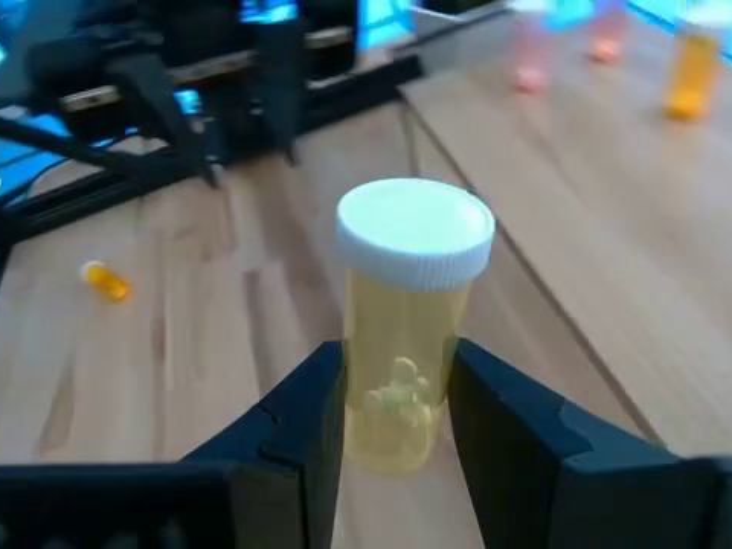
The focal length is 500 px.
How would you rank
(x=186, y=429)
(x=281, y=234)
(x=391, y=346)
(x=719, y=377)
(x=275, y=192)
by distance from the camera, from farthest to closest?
(x=275, y=192), (x=281, y=234), (x=186, y=429), (x=719, y=377), (x=391, y=346)

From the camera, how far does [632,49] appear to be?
37.5cm

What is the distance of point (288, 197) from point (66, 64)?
1.145 ft

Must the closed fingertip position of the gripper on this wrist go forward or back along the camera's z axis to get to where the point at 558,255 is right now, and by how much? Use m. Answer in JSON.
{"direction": "forward", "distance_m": 0.157}

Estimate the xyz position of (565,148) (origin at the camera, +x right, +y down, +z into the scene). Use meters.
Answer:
(0.128, -0.081, 0.321)

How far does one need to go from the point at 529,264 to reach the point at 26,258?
648 millimetres

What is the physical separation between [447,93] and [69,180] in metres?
0.62

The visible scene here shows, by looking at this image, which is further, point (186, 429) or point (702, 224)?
point (186, 429)

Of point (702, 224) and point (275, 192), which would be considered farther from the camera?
point (275, 192)

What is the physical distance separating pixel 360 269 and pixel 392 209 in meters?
0.01

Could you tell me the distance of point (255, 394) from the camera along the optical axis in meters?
0.42

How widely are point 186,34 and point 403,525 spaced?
33.1cm

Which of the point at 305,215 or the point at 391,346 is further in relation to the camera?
the point at 305,215

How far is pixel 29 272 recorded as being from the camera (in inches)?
24.13

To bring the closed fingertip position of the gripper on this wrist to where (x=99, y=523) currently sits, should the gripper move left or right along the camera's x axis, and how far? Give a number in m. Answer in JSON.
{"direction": "left", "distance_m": 0.027}

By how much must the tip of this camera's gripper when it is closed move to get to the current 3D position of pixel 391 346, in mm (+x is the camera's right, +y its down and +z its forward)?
(-3, -5, -17)

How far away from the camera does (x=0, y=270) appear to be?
2.062 feet

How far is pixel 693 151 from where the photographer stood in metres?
0.29

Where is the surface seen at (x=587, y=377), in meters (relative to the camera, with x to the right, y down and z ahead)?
(0.155, 0.072, 0.347)

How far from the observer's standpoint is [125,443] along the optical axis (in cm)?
42.0

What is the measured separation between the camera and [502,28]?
1.336 feet

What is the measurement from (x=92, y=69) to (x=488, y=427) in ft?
0.89

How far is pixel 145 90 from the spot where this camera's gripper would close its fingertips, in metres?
0.22

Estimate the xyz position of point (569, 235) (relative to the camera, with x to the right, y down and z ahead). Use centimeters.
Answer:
(11.2, -2.1, 27.4)

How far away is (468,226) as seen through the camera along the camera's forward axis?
8.7 cm

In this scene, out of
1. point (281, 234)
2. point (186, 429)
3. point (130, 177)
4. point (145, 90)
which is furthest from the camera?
point (130, 177)

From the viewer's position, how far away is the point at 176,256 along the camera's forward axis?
56.8 cm
